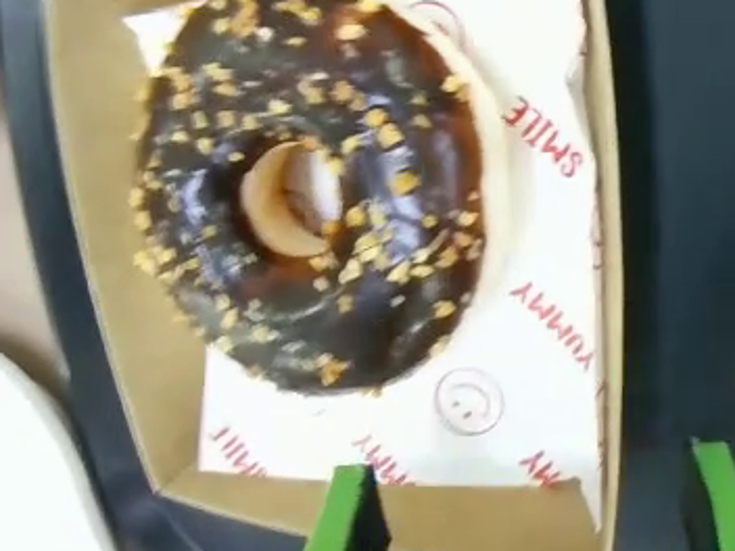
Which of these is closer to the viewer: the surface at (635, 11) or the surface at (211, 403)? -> surface at (635, 11)
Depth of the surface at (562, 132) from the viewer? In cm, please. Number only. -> 15.4
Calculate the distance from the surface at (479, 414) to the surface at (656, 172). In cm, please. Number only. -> 7.4
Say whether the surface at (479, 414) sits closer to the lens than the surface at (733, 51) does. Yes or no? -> no
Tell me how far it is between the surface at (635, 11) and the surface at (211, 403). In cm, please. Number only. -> 15.1
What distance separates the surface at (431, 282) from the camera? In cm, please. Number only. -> 15.1
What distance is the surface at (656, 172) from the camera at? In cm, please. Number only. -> 15.7
